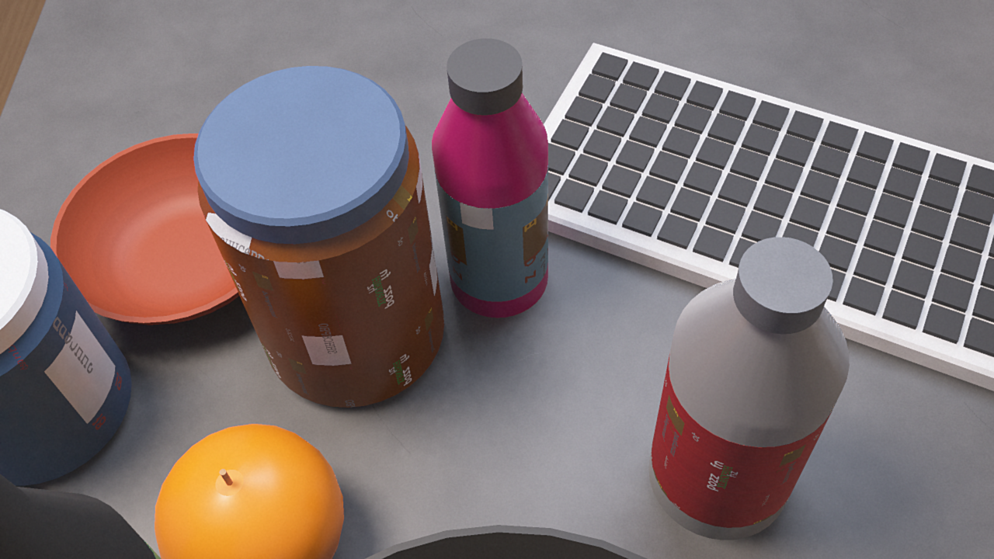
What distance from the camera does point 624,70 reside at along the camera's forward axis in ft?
1.95

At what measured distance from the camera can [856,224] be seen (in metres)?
0.52

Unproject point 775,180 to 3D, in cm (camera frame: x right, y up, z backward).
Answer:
(14.5, 5.2, -54.1)

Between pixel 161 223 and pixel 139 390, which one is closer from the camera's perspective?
pixel 139 390

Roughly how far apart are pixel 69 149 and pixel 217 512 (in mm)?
294

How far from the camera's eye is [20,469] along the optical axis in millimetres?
459

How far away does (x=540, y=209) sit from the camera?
46.6cm

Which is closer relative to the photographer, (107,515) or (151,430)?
(107,515)

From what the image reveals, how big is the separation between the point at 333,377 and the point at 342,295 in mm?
66

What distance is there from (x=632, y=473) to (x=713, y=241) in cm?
12.7

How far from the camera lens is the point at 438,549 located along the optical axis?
41.2 centimetres

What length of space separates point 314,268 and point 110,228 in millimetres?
206

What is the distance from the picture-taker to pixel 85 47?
0.64m

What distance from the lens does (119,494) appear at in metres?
0.47

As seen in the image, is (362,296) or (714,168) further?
(714,168)

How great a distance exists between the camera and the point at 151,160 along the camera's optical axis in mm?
557

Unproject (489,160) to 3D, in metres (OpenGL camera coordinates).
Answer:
(-0.003, 0.049, -0.428)

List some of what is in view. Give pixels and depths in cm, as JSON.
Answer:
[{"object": "jar", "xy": [324, 231], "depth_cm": 38.3}, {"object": "bottle", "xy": [492, 182], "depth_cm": 43.3}]
